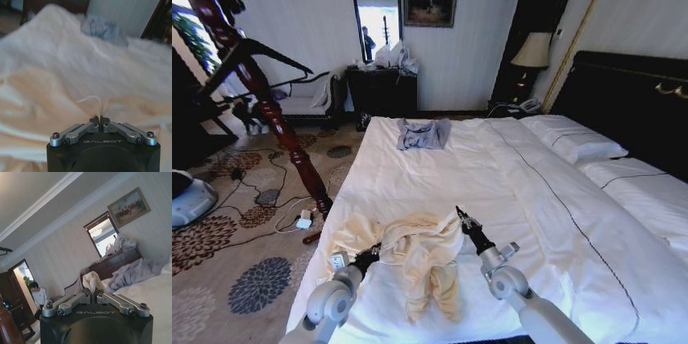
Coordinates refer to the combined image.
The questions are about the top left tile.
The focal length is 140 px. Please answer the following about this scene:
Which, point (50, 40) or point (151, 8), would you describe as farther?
point (151, 8)

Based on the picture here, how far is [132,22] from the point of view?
3414 mm

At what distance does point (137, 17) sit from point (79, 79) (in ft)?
11.599

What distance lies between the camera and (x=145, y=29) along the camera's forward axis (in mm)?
3460

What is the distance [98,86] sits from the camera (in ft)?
1.551

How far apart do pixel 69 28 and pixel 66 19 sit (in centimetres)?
24.4

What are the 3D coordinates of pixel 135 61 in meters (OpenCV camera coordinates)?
(0.297, -0.148, 0.834)

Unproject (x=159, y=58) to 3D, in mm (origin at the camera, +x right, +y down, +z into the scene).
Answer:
(622, -234, 1169)

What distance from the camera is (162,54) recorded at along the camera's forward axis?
1.229 m

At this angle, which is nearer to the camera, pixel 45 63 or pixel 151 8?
pixel 45 63

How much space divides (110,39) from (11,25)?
2.088 m

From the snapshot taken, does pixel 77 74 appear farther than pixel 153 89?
No

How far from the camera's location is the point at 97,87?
46.8 centimetres

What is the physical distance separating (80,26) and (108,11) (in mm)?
2548

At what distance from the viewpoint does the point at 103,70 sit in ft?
1.922

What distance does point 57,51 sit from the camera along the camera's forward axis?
58.6 cm

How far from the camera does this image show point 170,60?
43.97 inches
